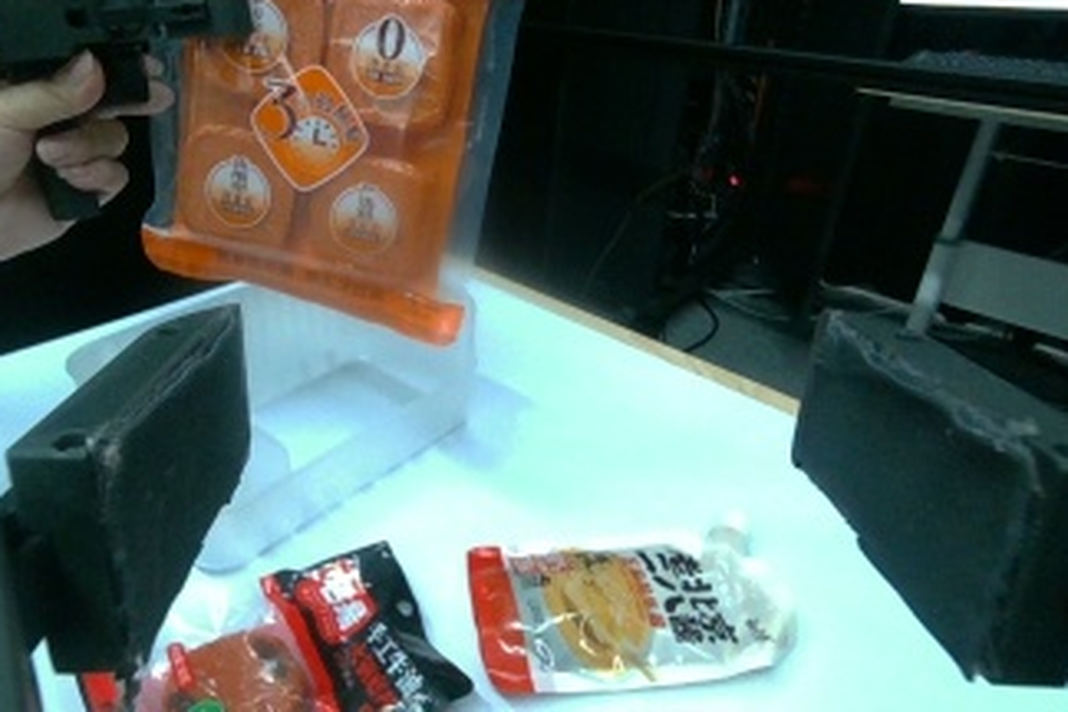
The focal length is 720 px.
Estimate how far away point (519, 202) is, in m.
1.723
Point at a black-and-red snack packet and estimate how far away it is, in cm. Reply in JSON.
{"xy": [341, 601], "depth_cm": 36.0}
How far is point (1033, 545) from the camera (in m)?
0.063
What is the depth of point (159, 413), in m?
0.073
